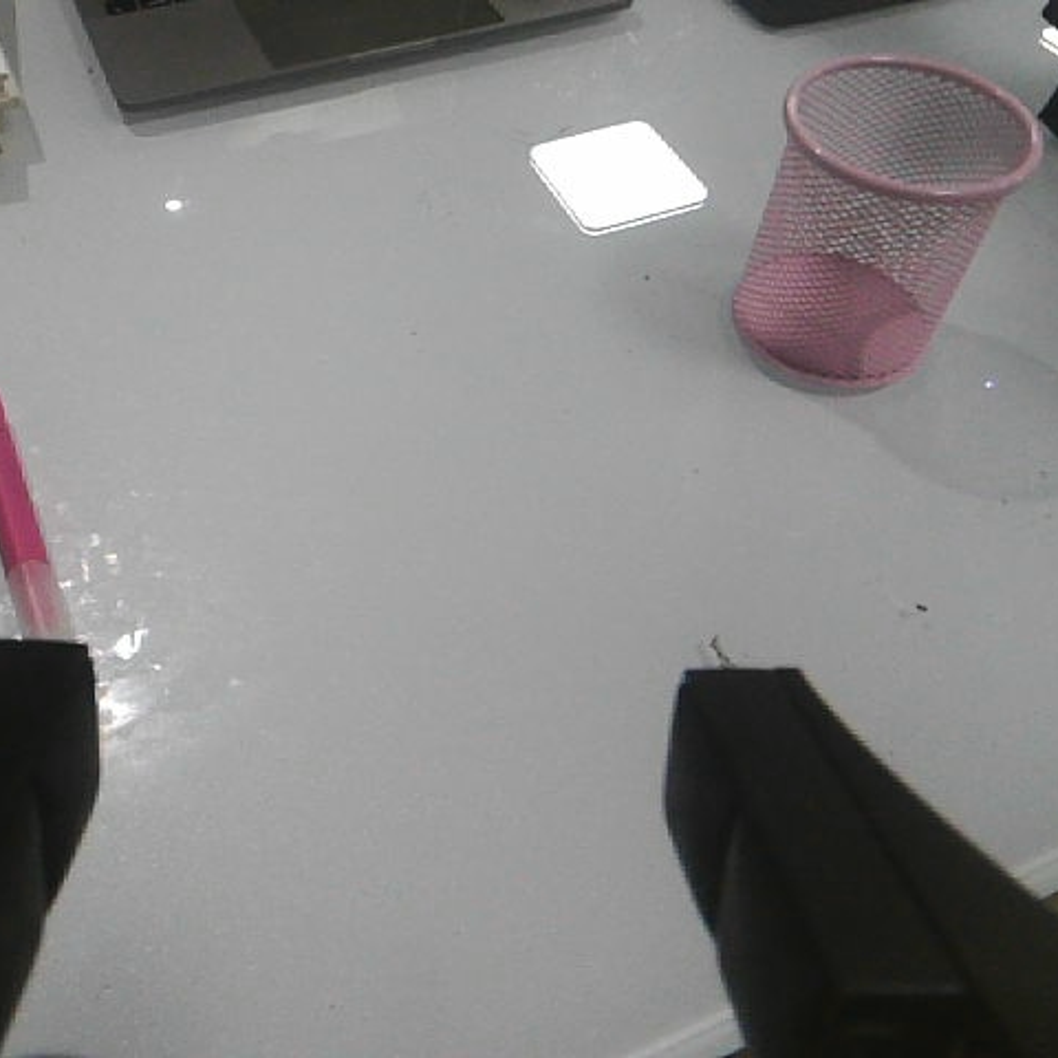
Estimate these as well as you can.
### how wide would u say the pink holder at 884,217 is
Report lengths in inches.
3.1 inches

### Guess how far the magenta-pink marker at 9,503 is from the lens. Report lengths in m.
0.391 metres

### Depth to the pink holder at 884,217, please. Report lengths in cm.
37.8 centimetres

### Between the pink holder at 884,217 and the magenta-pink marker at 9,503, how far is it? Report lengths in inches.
12.8 inches

